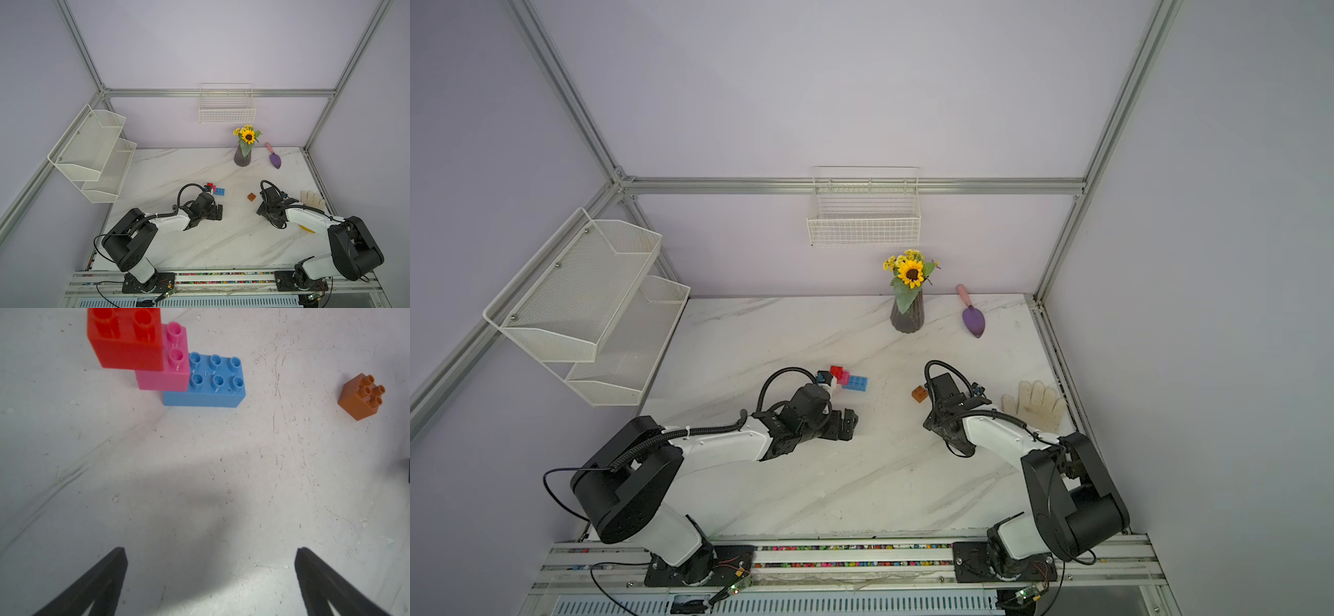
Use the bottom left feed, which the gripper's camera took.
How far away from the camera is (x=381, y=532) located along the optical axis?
16.6 centimetres

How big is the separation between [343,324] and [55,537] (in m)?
0.358

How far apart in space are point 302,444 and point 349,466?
59 mm

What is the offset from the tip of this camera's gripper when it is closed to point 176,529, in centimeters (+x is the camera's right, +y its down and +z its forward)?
(-2.5, -0.5, 2.8)

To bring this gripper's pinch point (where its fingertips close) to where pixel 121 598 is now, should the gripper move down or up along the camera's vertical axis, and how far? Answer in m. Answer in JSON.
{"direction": "down", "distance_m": 0.030}

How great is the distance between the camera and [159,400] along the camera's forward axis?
138 millimetres

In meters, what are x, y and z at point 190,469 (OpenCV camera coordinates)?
(-0.011, 0.006, 0.134)

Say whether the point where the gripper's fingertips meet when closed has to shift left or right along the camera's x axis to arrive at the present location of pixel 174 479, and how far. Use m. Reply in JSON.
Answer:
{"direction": "left", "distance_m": 0.027}

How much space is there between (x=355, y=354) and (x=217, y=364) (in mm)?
205

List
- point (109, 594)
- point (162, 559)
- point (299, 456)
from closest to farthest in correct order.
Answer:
point (109, 594), point (162, 559), point (299, 456)

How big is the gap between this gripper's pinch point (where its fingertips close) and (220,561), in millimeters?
37

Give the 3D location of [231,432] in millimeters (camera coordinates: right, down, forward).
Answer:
(23, -24, 148)

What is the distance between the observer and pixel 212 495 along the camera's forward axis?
134 millimetres

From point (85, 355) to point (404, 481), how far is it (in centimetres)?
33.7

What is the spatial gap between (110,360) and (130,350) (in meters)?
0.012

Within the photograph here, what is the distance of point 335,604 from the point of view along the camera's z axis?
2.57 inches

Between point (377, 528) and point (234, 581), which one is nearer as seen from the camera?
point (234, 581)

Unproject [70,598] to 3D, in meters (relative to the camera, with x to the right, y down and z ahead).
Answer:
(-0.048, 0.046, 0.064)

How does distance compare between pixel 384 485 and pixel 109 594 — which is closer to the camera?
pixel 109 594

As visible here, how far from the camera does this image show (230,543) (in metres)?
0.131

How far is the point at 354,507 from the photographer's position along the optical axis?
0.539 feet

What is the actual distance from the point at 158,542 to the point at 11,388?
13.4 centimetres

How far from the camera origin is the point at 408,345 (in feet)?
0.796

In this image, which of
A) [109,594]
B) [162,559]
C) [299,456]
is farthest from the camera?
[299,456]

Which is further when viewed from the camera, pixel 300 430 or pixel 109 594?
pixel 300 430

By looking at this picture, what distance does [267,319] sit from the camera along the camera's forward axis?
0.599 feet

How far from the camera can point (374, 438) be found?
0.622 feet
